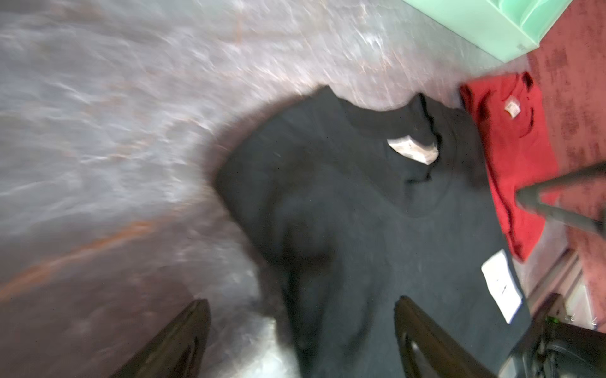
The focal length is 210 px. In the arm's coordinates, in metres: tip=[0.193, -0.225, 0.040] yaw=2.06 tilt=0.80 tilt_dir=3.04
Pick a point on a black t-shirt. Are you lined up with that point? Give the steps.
Black t-shirt: pixel (369, 227)
Going straight down, the gripper lands at: (273, 289)
Error right in the picture ≈ 0.063 m
Error up in the picture ≈ 0.032 m
Picture right, in the arm's axes = (cos(yaw), sin(yaw)) = (cos(2.06), sin(2.06)) = (-0.470, 0.883)
Picture up, in the arm's axes = (-sin(yaw), cos(yaw)) = (-0.883, -0.470)
Move = error right · picture right + error up · picture up = 0.063 · (-0.470, 0.883) + 0.032 · (-0.883, -0.470) = (-0.058, 0.041) m
Target = tip + move = (0.193, -0.225) + (-0.058, 0.041) = (0.135, -0.184) m
Length of the move = √((-0.058)² + 0.041²) = 0.071 m
Lined up (within 0.02 m)? 0.071 ≥ 0.02, so no
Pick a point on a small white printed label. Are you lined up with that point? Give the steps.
Small white printed label: pixel (503, 290)
Going straight down, the gripper lands at: (273, 289)
Error right in the picture ≈ 0.269 m
Error up in the picture ≈ -0.033 m
Picture right, in the arm's axes = (cos(yaw), sin(yaw)) = (cos(2.06), sin(2.06)) = (-0.470, 0.883)
Picture up, in the arm's axes = (-sin(yaw), cos(yaw)) = (-0.883, -0.470)
Move = error right · picture right + error up · picture up = 0.269 · (-0.470, 0.883) + (-0.033) · (-0.883, -0.470) = (-0.097, 0.253) m
Target = tip + move = (0.193, -0.225) + (-0.097, 0.253) = (0.096, 0.028) m
Length of the move = √((-0.097)² + 0.253²) = 0.271 m
Lined up (within 0.02 m)? 0.271 ≥ 0.02, so no
